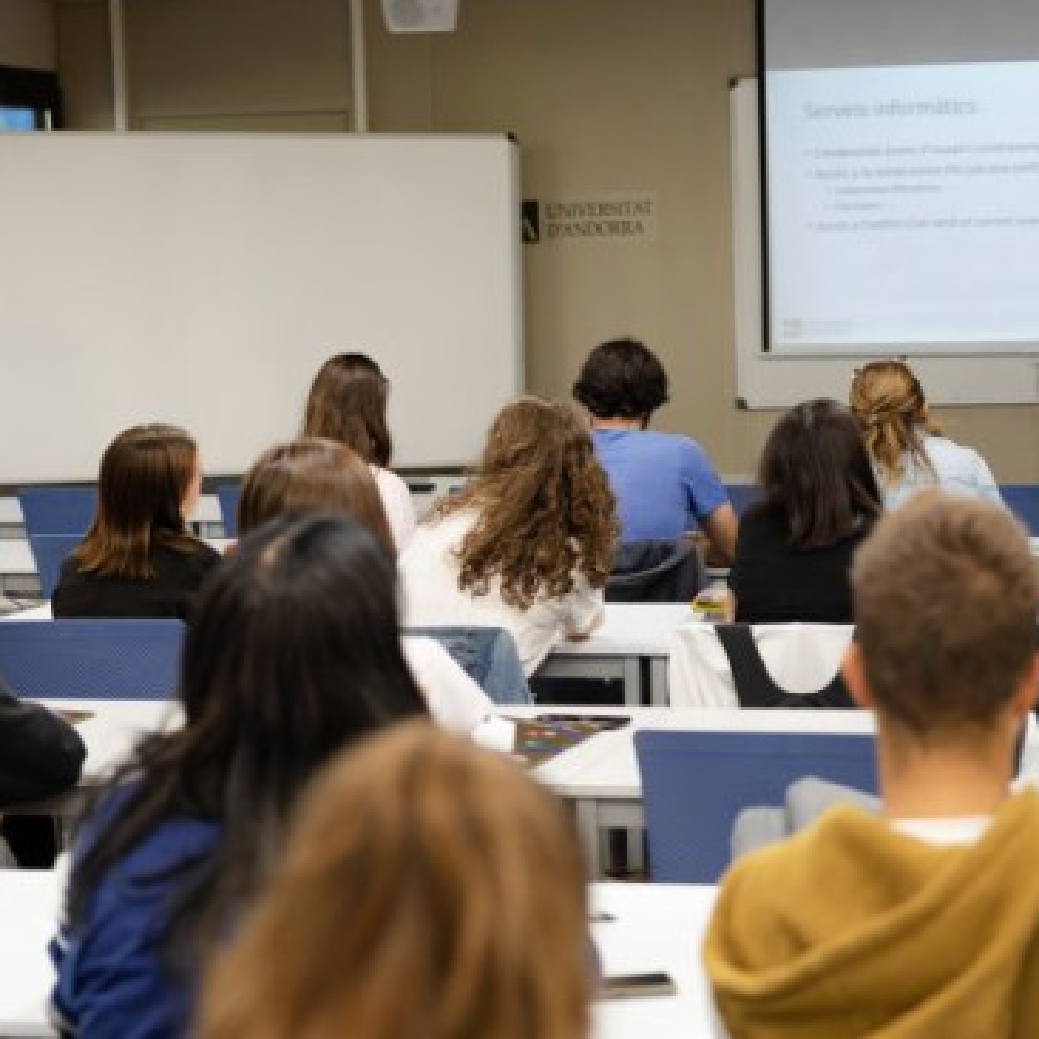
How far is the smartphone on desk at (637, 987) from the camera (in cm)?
267.0
